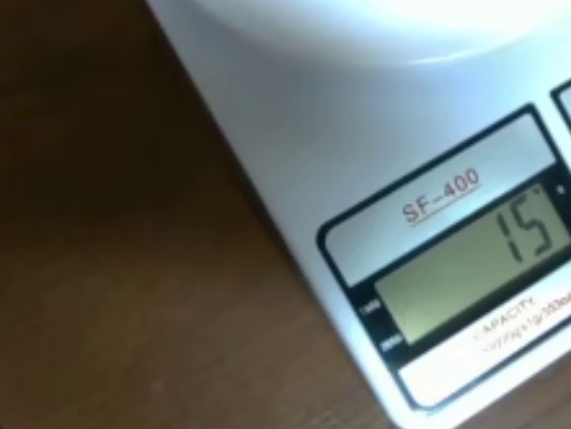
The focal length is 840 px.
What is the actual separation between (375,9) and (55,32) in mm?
93

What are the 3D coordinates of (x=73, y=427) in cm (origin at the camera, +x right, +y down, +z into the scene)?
(-5.3, 5.5, 23.0)

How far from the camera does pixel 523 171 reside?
215mm

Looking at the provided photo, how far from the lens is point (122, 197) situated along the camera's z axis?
0.778 feet

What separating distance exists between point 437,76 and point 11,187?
0.118 meters

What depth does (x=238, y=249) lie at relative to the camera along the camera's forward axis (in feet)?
0.770

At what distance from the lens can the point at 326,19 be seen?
209mm

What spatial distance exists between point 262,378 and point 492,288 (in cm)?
6.6

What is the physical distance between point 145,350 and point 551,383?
111 millimetres

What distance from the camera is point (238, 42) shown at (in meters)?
0.217

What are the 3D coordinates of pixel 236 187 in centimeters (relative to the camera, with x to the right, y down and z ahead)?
(-1.3, -0.8, 23.7)

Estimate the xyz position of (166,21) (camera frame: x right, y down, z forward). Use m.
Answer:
(-0.030, -0.050, 0.221)

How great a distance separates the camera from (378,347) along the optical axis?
21.3 cm

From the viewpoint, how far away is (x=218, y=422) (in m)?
0.230

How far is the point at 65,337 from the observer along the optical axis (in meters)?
0.233

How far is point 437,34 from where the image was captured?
209 mm

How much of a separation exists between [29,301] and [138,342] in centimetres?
3.0
